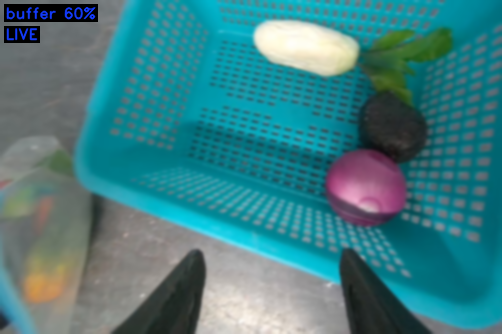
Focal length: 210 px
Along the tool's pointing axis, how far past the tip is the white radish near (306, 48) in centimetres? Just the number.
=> 19.5
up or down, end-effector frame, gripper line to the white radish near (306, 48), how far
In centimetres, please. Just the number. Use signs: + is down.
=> -7.4
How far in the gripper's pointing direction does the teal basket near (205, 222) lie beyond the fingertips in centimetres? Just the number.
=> 5.9
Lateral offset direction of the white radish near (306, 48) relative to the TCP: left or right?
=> right
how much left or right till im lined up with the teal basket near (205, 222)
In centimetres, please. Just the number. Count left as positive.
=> 5.0
